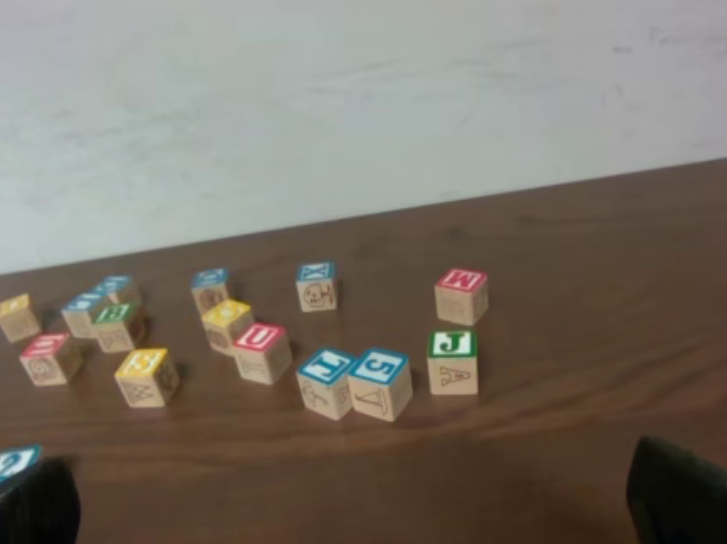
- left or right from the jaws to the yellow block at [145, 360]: left
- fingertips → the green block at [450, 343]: 0.261 m
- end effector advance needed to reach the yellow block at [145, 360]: 0.263 m
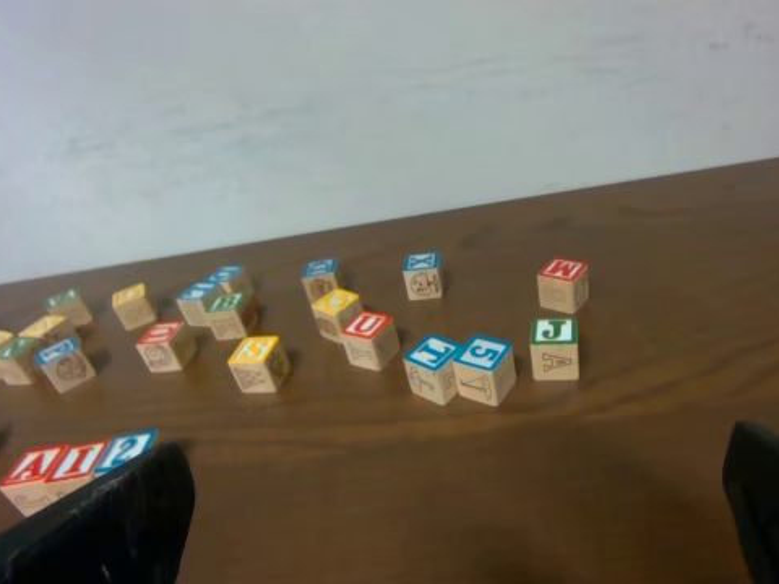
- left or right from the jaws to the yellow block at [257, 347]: left
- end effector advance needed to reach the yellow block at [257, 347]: 0.263 m
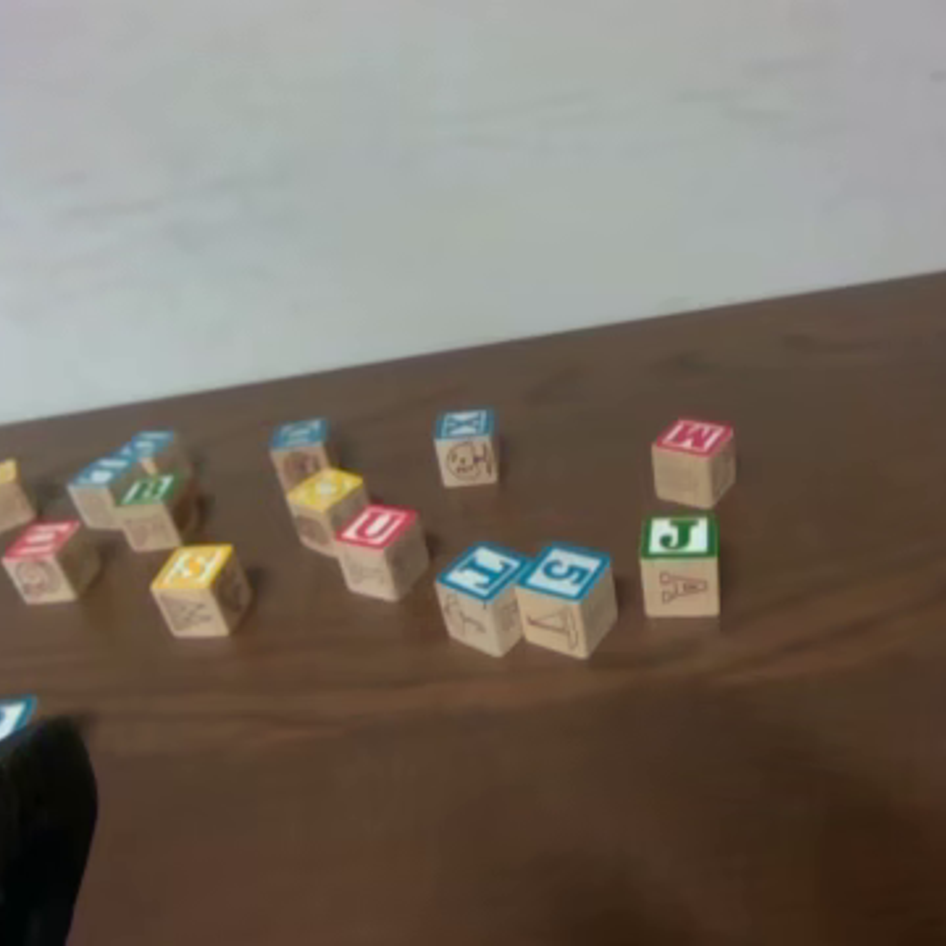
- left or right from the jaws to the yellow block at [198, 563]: left
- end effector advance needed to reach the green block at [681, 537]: 0.232 m
